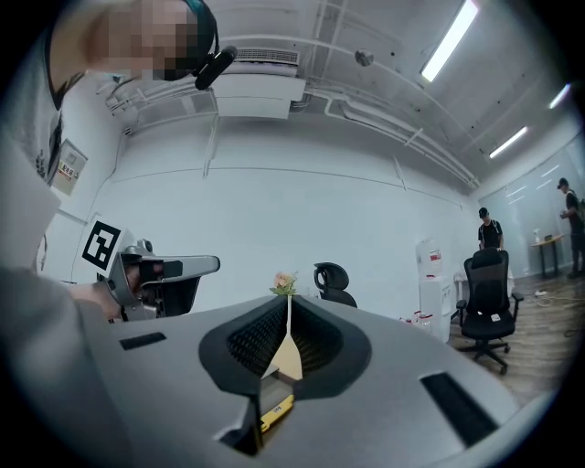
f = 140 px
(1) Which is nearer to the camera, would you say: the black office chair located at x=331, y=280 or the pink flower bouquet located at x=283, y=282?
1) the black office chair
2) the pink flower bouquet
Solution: 2
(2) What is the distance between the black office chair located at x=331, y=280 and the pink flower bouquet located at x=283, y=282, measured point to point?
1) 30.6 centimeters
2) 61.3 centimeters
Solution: 1
